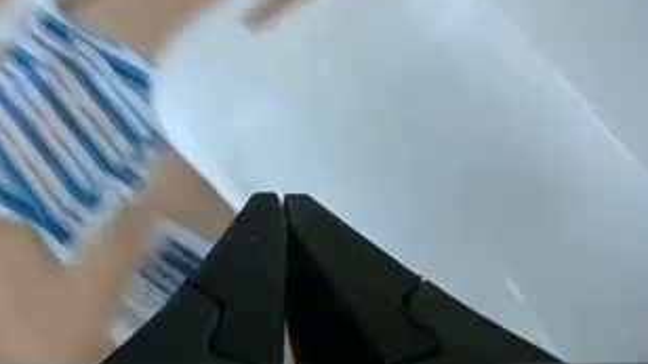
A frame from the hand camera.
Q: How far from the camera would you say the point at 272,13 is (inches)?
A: 8.8 in
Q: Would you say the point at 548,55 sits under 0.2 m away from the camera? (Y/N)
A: N
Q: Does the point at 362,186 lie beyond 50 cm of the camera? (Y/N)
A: N
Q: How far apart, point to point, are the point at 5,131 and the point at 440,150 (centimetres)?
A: 17.7 cm
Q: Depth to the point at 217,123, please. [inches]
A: 9.8 in
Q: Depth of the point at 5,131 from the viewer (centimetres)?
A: 27.2 cm
